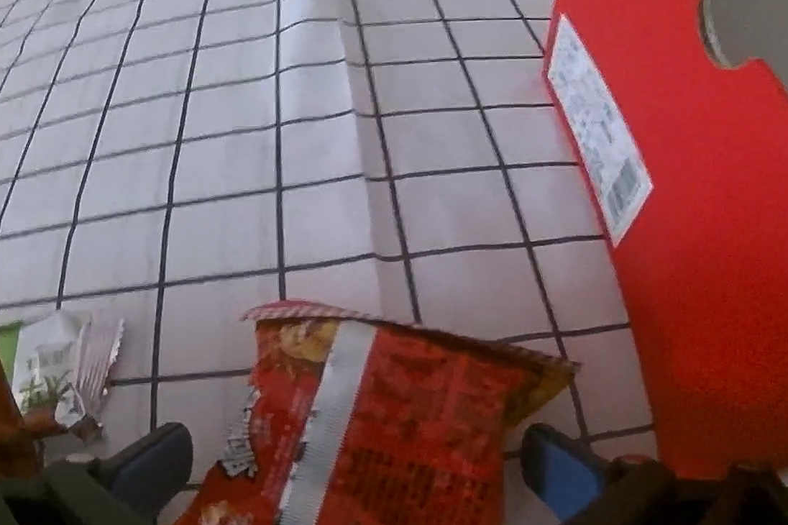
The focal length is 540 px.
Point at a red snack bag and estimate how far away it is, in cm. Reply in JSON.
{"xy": [377, 440], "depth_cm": 12.9}
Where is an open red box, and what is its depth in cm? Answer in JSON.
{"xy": [751, 261], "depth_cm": 10.4}
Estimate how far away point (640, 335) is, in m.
0.166
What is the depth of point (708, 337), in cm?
12.6
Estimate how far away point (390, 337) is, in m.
0.137
